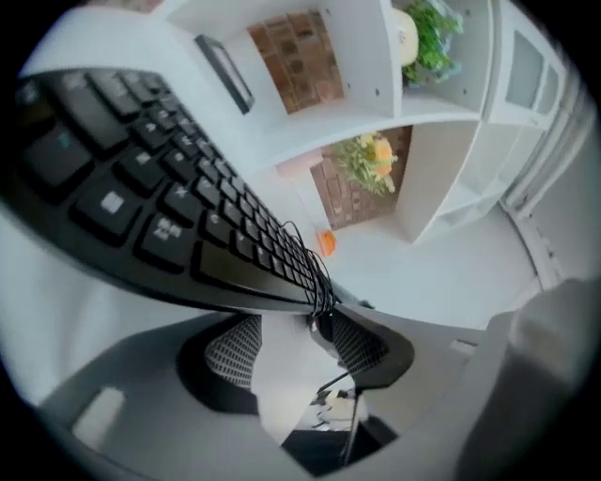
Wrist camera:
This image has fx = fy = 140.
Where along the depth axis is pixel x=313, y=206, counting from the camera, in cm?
64.8 cm
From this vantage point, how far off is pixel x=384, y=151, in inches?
9.7 in
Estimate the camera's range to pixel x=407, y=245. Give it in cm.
69.9 cm
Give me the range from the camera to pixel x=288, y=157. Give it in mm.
209 mm
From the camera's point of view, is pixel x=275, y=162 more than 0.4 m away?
No
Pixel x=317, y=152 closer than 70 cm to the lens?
Yes
